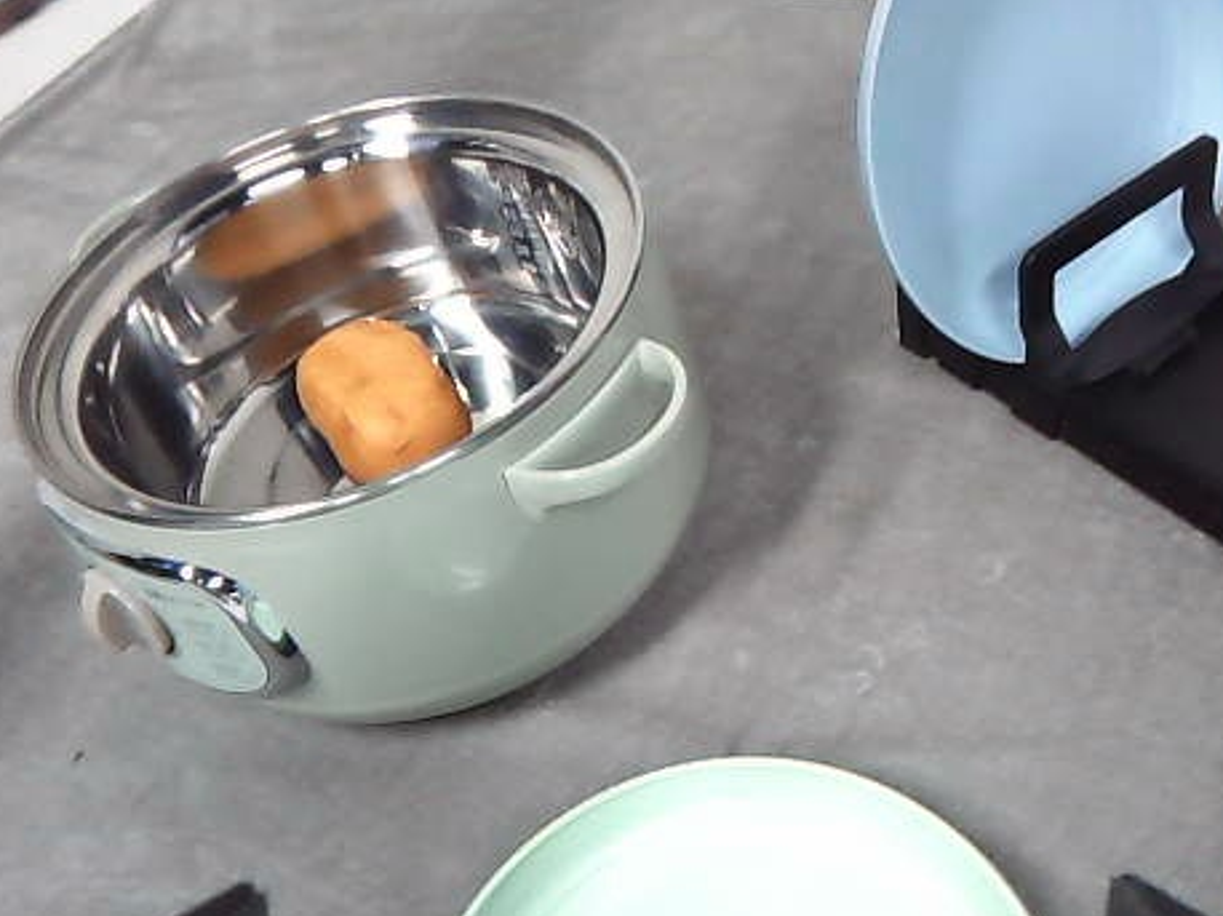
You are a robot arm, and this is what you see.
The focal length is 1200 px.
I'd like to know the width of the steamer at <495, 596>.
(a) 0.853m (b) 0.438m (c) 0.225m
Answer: c
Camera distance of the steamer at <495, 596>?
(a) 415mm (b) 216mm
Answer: a
